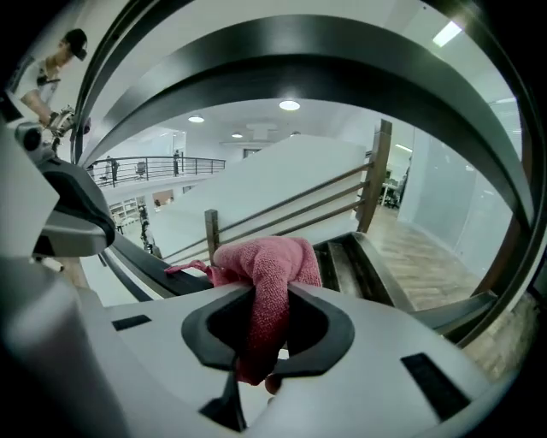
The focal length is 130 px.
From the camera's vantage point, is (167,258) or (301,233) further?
(167,258)

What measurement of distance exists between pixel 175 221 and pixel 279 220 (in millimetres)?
2282

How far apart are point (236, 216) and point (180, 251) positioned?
1.842 m

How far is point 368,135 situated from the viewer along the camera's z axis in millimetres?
1946

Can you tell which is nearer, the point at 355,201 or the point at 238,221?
the point at 355,201

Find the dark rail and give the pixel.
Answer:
(141,263)

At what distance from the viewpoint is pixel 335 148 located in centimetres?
133.0

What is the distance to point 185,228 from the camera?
2400 millimetres

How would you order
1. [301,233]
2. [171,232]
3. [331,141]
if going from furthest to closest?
[171,232] > [301,233] > [331,141]

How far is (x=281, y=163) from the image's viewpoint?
1553 mm

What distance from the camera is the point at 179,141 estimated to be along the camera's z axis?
5732 mm

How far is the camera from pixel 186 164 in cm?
613.7

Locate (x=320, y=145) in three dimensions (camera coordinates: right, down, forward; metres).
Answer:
(0.604, -0.853, 1.366)

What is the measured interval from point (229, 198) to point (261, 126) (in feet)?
20.344

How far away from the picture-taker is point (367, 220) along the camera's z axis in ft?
4.454

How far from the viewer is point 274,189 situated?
5.485 feet

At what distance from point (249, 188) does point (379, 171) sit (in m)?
1.616

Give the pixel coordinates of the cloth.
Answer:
[266, 272]

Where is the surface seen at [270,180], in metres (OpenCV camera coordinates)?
(0.010, -0.484, 1.657)
